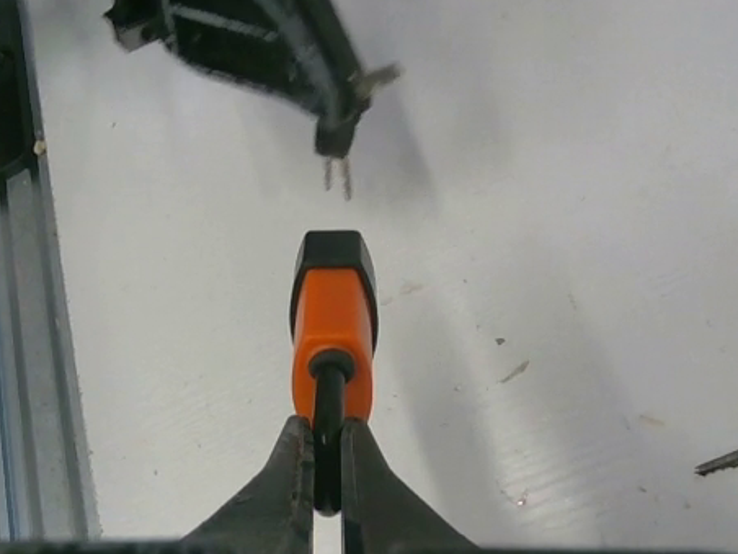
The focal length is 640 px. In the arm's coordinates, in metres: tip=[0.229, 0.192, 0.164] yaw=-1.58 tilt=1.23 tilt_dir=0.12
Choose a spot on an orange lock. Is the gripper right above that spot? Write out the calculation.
Orange lock: pixel (335, 312)
Spot straight below the gripper: (451, 494)
Gap right in the picture ≈ 0.004 m
Gap up in the picture ≈ 0.026 m
Picture right, in the arm's axes = (cos(yaw), sin(yaw)) = (cos(-1.58), sin(-1.58)) = (-0.009, -1.000)
Picture up, in the arm's axes = (-sin(yaw), cos(yaw)) = (1.000, -0.009)
Move = gap right × picture right + gap up × picture up = 0.004 × (-0.009, -1.000) + 0.026 × (1.000, -0.009) = (0.026, -0.004) m
Goal = tip + move = (0.229, 0.192) + (0.026, -0.004) = (0.255, 0.188) m
Distance to move = √(0.026² + (-0.004)²) = 0.026 m
Lined up (within 0.02 m)? 0.026 ≥ 0.02, so no
